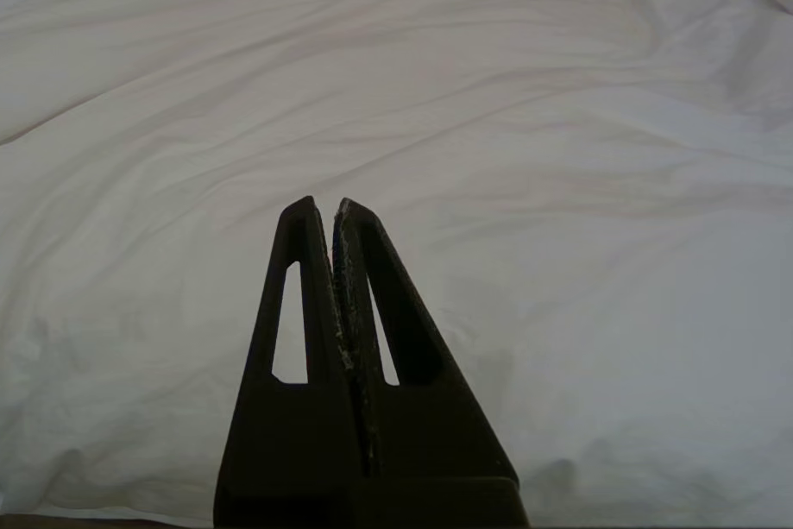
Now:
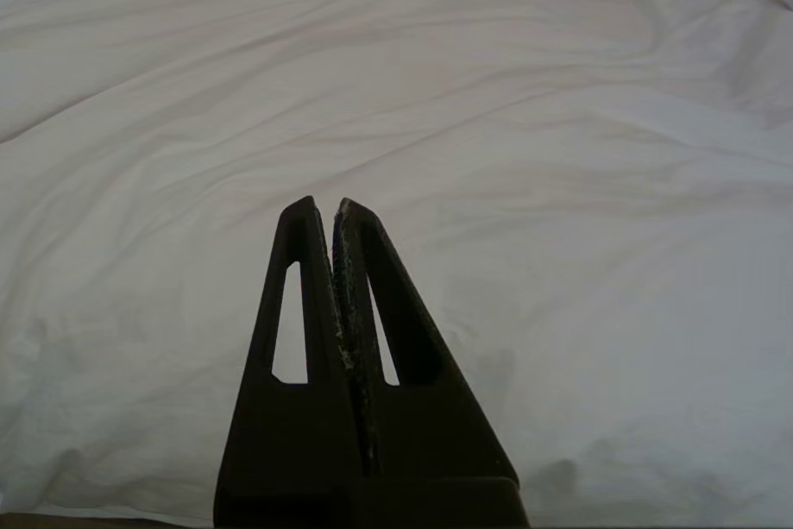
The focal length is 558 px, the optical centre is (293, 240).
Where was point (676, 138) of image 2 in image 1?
[674, 140]
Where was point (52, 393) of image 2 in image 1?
[52, 394]
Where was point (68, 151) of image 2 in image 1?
[69, 152]
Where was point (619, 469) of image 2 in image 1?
[618, 469]
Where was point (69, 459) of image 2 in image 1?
[69, 459]
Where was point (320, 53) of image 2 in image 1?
[320, 56]
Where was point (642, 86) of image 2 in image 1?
[640, 88]
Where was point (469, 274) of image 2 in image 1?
[469, 275]
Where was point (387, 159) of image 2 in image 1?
[387, 160]
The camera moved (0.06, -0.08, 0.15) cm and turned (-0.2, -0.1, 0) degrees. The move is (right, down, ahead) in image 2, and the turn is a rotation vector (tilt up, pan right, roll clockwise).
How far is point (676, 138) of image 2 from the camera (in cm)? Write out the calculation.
In image 1: (674, 140)
Lens distortion: small
Corrected for the turn = (674, 140) rotated by (0.2, 0.1, 0) degrees = (676, 138)
Parallax in x = 676 - 676 = 0 px, too small to triangulate
Depth ≈ 46.6 cm
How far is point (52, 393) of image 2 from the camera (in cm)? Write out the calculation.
In image 1: (52, 394)
Lens distortion: small
Corrected for the turn = (52, 394) rotated by (0.2, 0.1, 0) degrees = (53, 392)
Parallax in x = 53 - 52 = 1 px, too small to triangulate
Depth ≈ 36.8 cm
